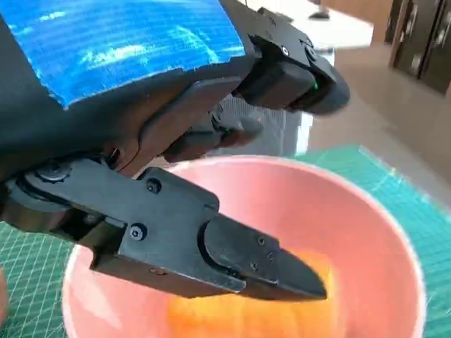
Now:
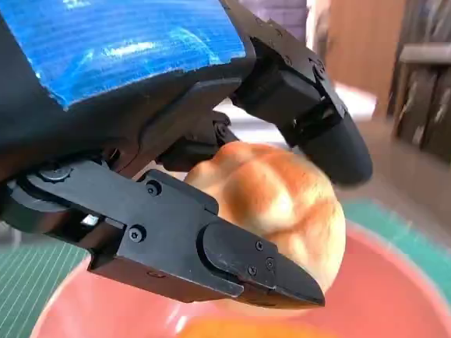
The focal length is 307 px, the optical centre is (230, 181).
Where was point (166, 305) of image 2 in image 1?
hidden
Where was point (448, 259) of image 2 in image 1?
[426, 198]
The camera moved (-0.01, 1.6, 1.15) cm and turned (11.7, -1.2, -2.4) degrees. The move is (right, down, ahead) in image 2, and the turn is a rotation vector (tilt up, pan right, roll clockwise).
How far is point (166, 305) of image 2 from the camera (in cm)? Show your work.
Match in image 1: hidden, so can't triangulate
Depth ≈ 21.7 cm
